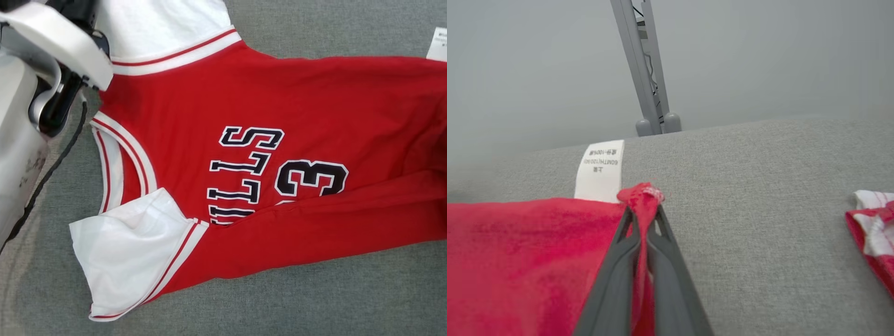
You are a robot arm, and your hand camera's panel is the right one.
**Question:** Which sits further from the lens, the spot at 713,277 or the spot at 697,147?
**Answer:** the spot at 697,147

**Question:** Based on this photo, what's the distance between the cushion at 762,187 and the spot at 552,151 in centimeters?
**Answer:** 27.9 centimeters

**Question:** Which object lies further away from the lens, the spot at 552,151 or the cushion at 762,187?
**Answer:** the spot at 552,151

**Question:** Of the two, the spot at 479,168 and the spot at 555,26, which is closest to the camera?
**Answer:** the spot at 479,168

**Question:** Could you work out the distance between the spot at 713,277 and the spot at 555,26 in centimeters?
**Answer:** 54.9 centimeters

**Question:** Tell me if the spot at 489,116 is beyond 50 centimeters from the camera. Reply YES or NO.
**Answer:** YES

